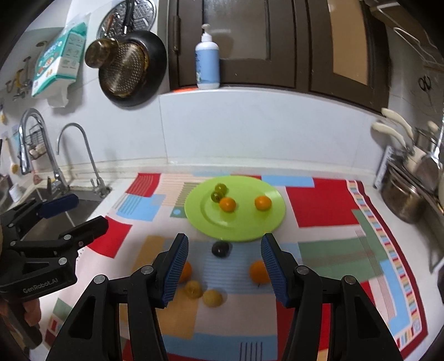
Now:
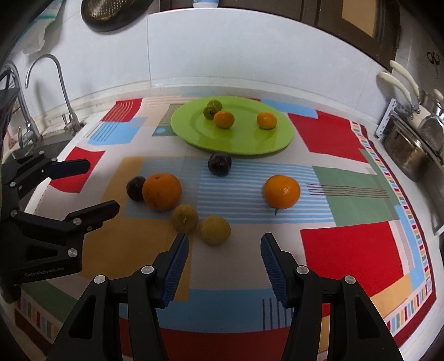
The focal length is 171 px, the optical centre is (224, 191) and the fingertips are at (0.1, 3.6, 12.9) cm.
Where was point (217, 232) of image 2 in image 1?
[215, 299]
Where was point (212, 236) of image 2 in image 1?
[212, 301]
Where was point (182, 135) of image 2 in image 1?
[194, 219]
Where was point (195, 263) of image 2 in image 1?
[199, 317]
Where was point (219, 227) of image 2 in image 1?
[216, 297]
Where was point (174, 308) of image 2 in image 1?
[182, 342]
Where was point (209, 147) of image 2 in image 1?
[214, 235]
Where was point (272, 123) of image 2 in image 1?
[267, 205]
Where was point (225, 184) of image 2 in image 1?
[225, 264]
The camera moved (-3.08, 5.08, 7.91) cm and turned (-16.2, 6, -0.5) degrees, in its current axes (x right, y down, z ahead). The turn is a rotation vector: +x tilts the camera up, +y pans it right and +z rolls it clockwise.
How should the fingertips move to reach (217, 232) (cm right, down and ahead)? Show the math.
Same point in image 1: (215, 299)
Lens distortion: too large to triangulate
Depth ≈ 14.5 cm
Right of the camera = (x - centre x) × depth / focal length = (217 - 224) × 14.5 / 171 = -0.6 cm
Down from the camera = (y - centre y) × depth / focal length = (232 - 191) × 14.5 / 171 = 3.5 cm
Offset = (right, down, depth) - fingertips = (-0.6, 3.5, 14.5) - (0.1, 3.6, 12.9) = (-0.7, -0.1, 1.6) cm
Between the fingers? no
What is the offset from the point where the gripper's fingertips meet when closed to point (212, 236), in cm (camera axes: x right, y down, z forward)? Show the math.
Same point in image 1: (212, 301)
Lens distortion: too large to triangulate
Depth ≈ 14.5 cm
Right of the camera = (x - centre x) × depth / focal length = (212 - 224) × 14.5 / 171 = -1.0 cm
Down from the camera = (y - centre y) × depth / focal length = (236 - 191) × 14.5 / 171 = 3.8 cm
Offset = (right, down, depth) - fingertips = (-1.0, 3.8, 14.5) - (0.1, 3.6, 12.9) = (-1.1, 0.2, 1.6) cm
Between the fingers? maybe
